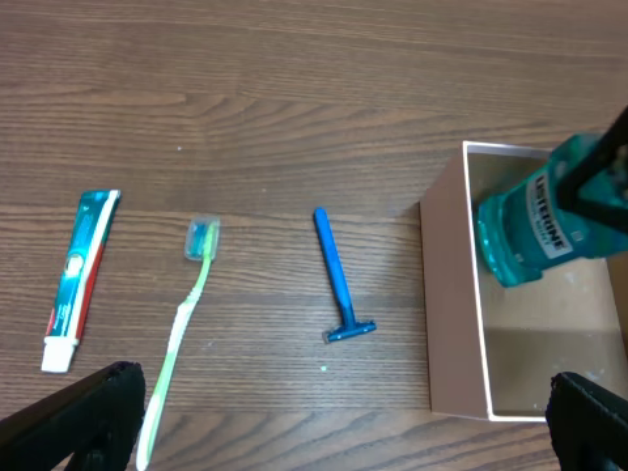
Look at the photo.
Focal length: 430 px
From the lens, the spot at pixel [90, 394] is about 79 mm away.
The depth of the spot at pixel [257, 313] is 344 mm.
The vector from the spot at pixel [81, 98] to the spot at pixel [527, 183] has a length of 388 mm.
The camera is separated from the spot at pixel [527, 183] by 280 mm.
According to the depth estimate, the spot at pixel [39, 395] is 313 mm from the camera.
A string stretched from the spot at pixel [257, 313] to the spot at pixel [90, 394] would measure 267 mm.
